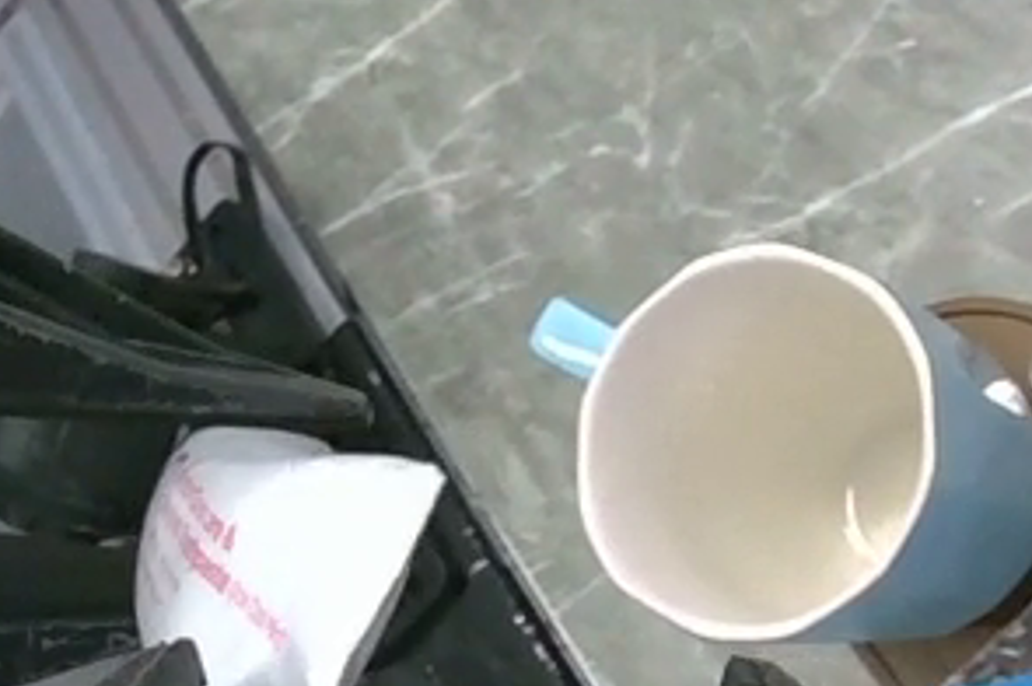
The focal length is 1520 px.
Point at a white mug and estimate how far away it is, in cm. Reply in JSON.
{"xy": [809, 439], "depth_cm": 38.5}
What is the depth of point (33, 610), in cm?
24.0
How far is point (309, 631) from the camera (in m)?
0.153
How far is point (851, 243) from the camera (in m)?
0.456
